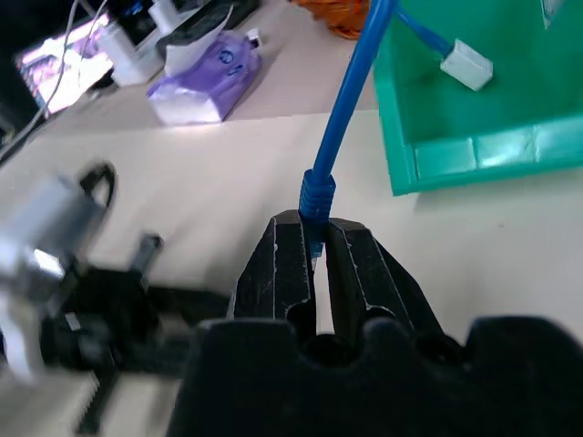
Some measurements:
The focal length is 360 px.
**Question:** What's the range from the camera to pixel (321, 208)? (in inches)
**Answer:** 3.7in

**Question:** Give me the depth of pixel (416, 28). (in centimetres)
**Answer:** 25.1cm

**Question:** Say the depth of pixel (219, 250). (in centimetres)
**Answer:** 26.2cm

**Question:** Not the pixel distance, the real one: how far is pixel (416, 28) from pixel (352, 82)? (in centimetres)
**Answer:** 21.6cm

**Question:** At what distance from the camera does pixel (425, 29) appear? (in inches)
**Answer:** 9.8in

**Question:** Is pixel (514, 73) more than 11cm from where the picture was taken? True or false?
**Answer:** true

